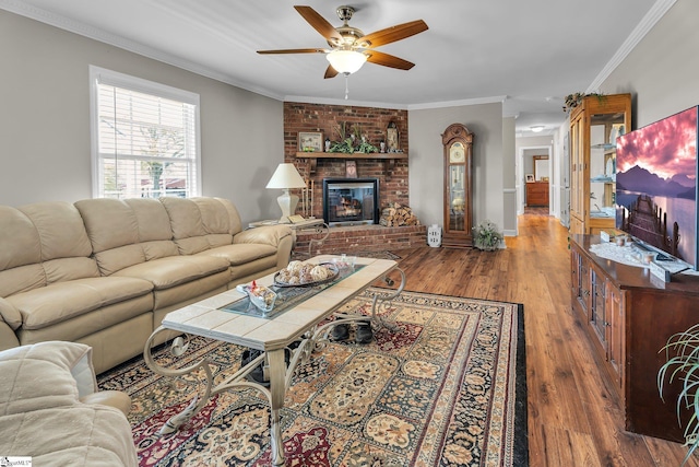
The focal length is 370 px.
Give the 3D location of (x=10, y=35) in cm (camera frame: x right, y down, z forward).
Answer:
(-246, -143, 268)

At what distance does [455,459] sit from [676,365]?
40.8 inches

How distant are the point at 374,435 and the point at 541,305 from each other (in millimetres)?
2324

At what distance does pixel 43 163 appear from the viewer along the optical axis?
2910mm

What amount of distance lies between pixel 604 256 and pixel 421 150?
14.7 feet

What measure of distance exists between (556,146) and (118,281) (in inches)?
410

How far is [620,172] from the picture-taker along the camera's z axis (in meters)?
2.73

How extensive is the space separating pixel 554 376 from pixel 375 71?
12.3 ft

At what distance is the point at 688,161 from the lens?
1733mm

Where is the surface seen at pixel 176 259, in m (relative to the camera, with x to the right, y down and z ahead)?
(-1.39, 0.21, 2.98)

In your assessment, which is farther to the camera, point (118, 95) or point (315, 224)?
point (315, 224)

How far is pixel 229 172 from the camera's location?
15.4 ft

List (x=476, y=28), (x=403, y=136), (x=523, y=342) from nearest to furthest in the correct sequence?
(x=523, y=342) < (x=476, y=28) < (x=403, y=136)

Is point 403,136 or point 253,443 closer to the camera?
point 253,443

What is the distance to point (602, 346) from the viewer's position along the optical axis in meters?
2.11

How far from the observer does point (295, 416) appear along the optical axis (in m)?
1.79

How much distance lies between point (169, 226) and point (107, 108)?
1190mm

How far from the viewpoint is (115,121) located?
3.41 meters

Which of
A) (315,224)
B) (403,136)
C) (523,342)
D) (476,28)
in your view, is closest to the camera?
(523,342)

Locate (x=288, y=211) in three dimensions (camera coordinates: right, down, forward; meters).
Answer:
(-0.80, -0.29, 4.87)

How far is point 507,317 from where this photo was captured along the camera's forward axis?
301 cm

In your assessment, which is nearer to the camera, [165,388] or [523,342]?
[165,388]

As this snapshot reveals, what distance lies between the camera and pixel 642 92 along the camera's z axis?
3.33 meters
